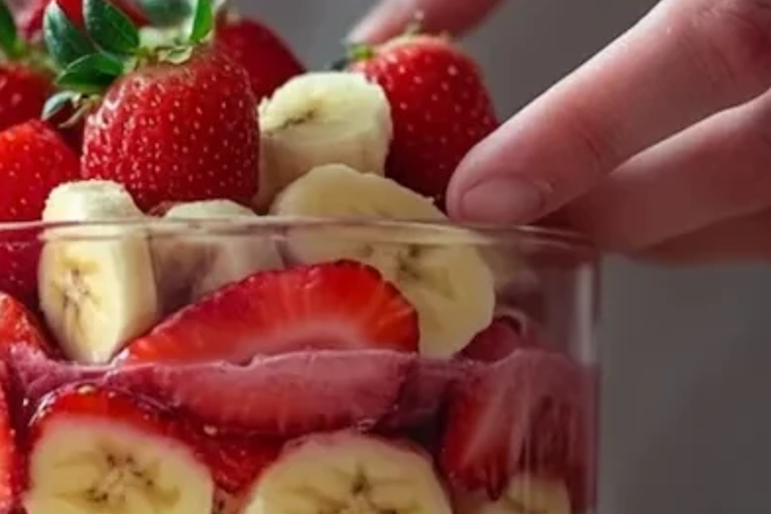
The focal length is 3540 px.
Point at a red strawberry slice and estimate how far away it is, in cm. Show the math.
Location: (285, 316)
Edge pixels: (120, 354), (409, 305)
Apparent size = sqrt((409 - 120)^2 + (354 - 305)^2) = 293 px
Physical size: about 4.8 cm
Depth = focal length * physical size / apparent size = 3540 * 4.8 / 293 = 58.0 cm
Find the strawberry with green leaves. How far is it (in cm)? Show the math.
Location: (155, 104)
Edge pixels: (48, 12), (259, 191)
Apparent size = sqrt((259 - 48)^2 + (191 - 12)^2) = 277 px
Physical size: about 4.7 cm
Depth = focal length * physical size / apparent size = 3540 * 4.7 / 277 = 60.1 cm
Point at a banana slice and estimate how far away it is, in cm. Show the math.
Location: (397, 259)
Edge pixels: (297, 179), (487, 320)
Apparent size = sqrt((487 - 297)^2 + (320 - 179)^2) = 237 px
Physical size: about 4.0 cm
Depth = focal length * physical size / apparent size = 3540 * 4.0 / 237 = 59.7 cm
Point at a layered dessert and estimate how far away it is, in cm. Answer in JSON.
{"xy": [201, 505], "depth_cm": 57.7}
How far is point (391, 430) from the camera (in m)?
0.581
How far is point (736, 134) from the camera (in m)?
0.648
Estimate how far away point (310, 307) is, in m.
0.575
